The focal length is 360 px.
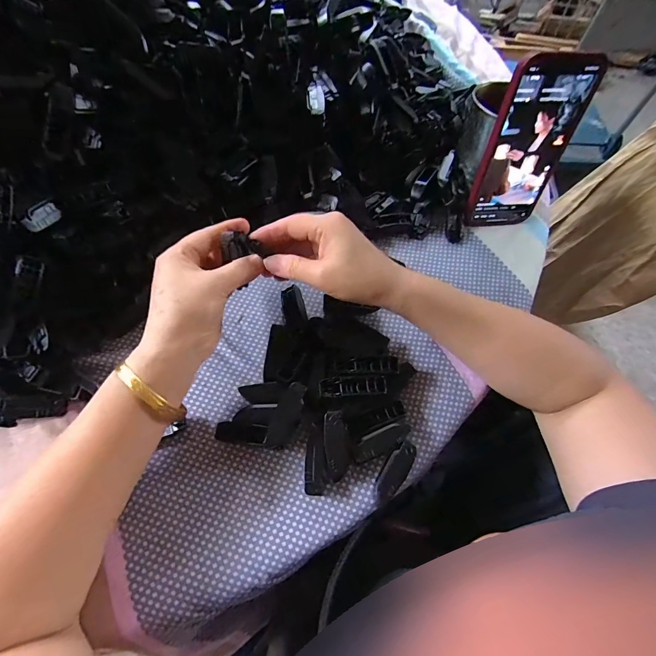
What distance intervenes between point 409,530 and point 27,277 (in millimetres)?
621

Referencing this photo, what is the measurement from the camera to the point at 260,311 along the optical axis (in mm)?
354

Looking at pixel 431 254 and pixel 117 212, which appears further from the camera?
pixel 431 254

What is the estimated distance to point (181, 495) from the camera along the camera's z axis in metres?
0.281

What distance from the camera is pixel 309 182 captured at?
365 millimetres

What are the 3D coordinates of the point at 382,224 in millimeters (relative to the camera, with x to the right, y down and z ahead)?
(59, -112, 382)

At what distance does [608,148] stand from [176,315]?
1.907 meters

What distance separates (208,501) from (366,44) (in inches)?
17.95

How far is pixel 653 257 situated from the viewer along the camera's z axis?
81.8 centimetres

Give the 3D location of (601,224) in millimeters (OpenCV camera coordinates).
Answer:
(695, -264, 903)

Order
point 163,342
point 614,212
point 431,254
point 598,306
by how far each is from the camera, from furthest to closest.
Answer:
point 598,306 > point 614,212 > point 431,254 > point 163,342

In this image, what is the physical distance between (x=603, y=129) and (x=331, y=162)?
71.78 inches

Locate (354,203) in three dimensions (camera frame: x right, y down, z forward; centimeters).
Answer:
(2.8, -13.2, 37.6)

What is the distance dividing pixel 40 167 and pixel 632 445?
52.9cm

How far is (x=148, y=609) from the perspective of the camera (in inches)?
9.87

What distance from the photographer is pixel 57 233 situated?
0.294 meters

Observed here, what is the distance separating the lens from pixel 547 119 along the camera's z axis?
0.326m

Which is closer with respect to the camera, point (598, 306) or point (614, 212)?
point (614, 212)

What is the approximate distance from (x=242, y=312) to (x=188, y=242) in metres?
0.096

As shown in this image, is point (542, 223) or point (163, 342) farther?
point (542, 223)

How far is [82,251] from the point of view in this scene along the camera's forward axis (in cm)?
30.8

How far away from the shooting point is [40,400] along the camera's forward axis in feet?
0.944

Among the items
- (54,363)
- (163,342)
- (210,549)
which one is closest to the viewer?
(163,342)
